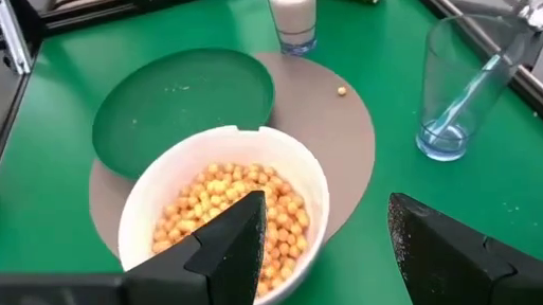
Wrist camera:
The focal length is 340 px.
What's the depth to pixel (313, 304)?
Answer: about 32.8 centimetres
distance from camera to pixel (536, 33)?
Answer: about 29.1 centimetres
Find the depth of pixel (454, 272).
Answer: about 7.0 centimetres
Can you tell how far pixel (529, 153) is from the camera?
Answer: about 38.5 centimetres
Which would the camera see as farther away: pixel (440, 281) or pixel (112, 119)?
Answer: pixel (112, 119)
